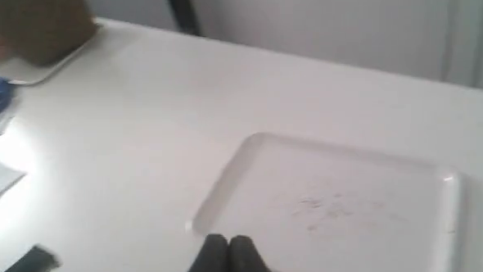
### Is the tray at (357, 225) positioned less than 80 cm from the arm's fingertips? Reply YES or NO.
YES

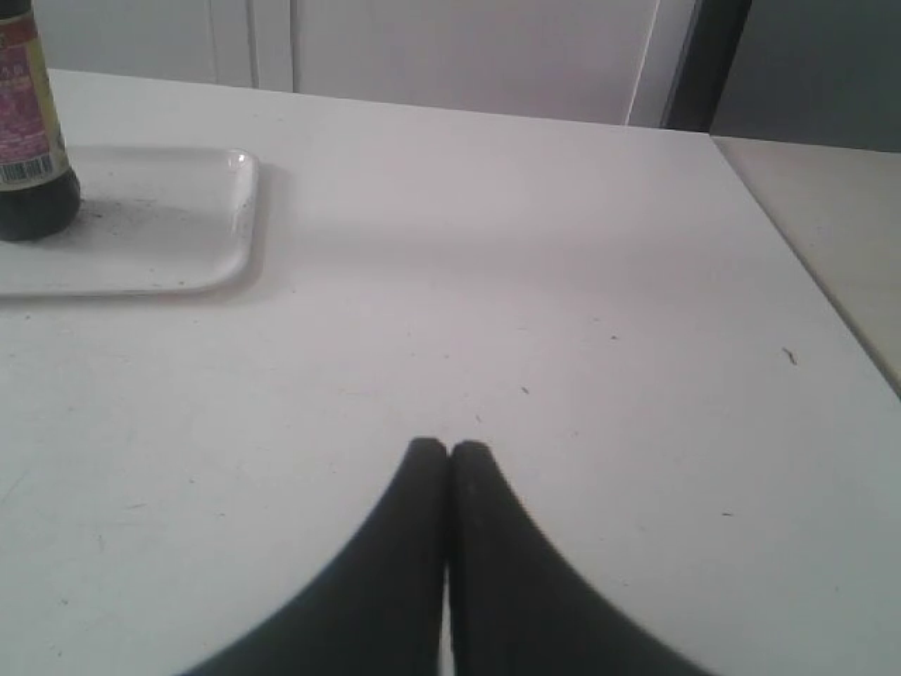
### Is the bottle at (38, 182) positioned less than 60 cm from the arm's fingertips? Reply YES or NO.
YES

